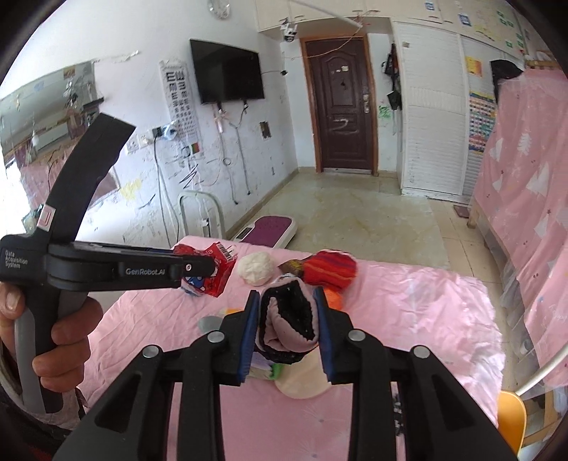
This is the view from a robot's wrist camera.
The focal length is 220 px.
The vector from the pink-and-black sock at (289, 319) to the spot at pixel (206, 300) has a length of 0.24 m.
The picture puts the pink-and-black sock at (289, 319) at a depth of 0.10 m.
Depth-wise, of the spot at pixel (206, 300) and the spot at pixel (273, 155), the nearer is the spot at pixel (206, 300).
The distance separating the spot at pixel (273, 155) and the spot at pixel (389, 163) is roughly 1.56 m.
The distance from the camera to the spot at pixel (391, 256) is 1.41 m.
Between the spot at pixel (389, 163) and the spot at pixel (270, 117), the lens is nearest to the spot at pixel (270, 117).
